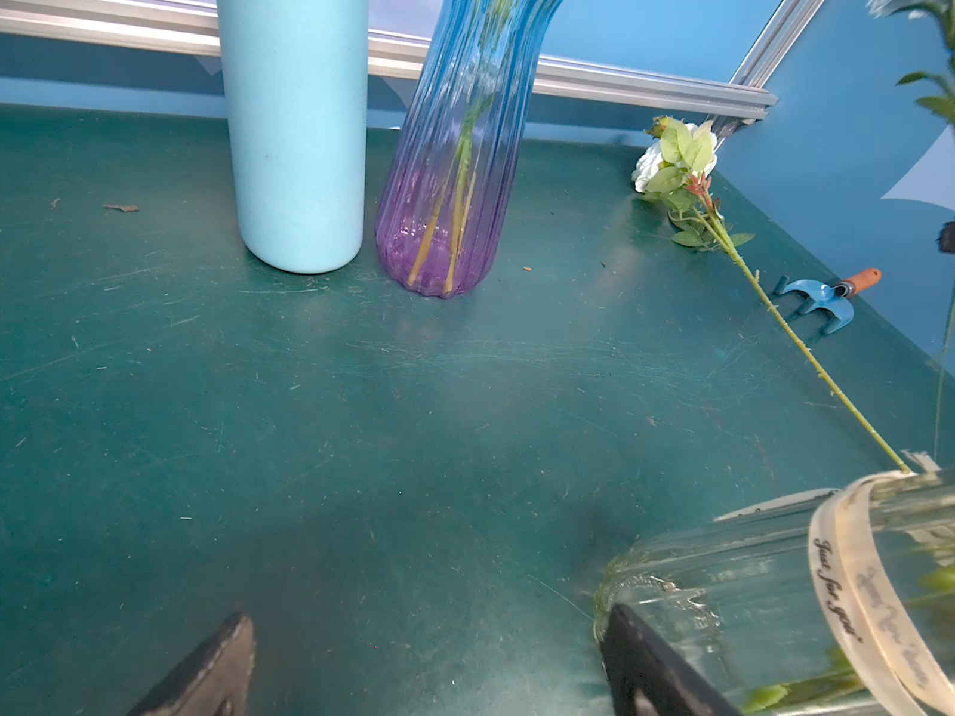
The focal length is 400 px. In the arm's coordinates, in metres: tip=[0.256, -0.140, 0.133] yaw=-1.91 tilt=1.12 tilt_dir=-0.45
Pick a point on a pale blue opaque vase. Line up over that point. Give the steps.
Pale blue opaque vase: at (293, 46)
Going straight down, the gripper lands at: (372, 654)
Offset right in the image ≈ -0.075 m
Offset up in the image ≈ 0.237 m
Image right, in the arm's axes = (cos(yaw), sin(yaw)) = (cos(-1.91), sin(-1.91)) = (-0.333, -0.943)
Image up, in the arm's axes = (-sin(yaw), cos(yaw)) = (0.943, -0.333)
Move = offset right × image right + offset up × image up = -0.075 × (-0.333, -0.943) + 0.237 × (0.943, -0.333) = (0.248, -0.008) m
New position = tip + move = (0.256, -0.140) + (0.248, -0.008) = (0.504, -0.148) m
Length of the move = √(0.248² + (-0.008)²) = 0.248 m
Lined up to begin with (within 0.02 m)? 0.248 ≥ 0.02, so no
